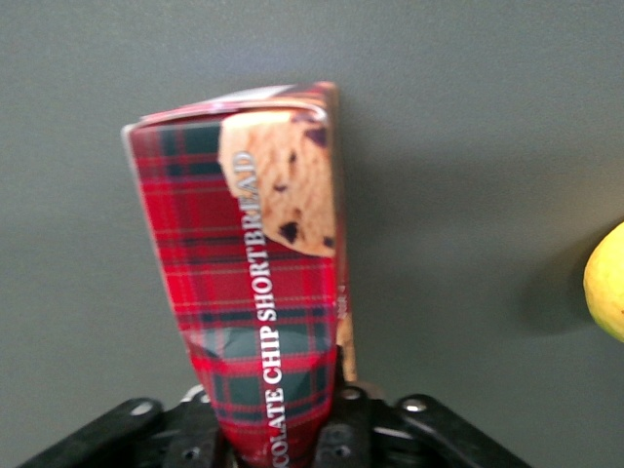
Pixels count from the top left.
the box at (255, 282) compared to point (183, 411), nearer: the box at (255, 282)
dist the box at (255, 282) to point (266, 342): 1.5 cm
point (259, 228) z-depth: 7.3 cm
depth to point (266, 342): 8.3 cm
distance camera to point (607, 153): 15.4 cm
point (259, 228) distance from point (607, 153): 15.7 cm
point (365, 149) depth: 15.5 cm
Distance (point (209, 392), point (183, 411)): 3.1 cm
